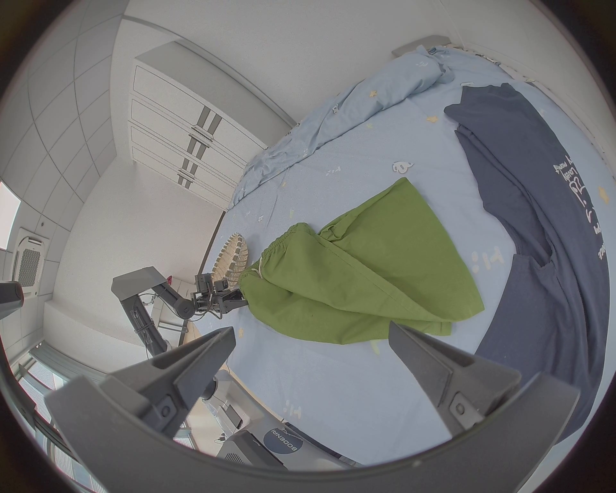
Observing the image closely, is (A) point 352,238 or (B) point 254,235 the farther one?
(B) point 254,235

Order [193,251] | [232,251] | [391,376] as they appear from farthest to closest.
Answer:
[193,251] > [232,251] > [391,376]

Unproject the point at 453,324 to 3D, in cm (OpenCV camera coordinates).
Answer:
(19.5, 10.4, 16.5)

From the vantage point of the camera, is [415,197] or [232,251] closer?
[415,197]

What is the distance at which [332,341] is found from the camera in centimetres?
26.6

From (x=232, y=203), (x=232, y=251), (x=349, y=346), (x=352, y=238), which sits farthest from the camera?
(x=232, y=203)

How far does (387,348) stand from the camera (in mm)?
212

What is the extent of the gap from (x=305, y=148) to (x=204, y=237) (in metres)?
3.26

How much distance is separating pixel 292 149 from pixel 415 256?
0.75 meters

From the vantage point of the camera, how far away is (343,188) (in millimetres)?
433

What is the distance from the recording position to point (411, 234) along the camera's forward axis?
249 millimetres

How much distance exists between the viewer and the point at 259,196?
35.45 inches

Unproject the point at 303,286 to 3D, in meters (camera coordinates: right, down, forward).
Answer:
(-0.008, 0.078, 0.319)

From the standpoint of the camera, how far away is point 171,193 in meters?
2.59

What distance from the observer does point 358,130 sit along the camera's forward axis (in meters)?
0.51

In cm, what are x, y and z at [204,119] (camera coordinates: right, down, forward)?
(-87.7, -107.9, 105.0)

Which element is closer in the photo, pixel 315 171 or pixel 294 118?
pixel 315 171

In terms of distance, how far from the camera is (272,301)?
1.206 ft

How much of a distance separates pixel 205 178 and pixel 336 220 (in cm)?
208.6

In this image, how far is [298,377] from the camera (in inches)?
11.33

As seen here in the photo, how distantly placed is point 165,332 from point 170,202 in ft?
8.27

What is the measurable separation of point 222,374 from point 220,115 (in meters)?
1.66

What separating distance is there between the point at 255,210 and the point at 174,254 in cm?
295.0
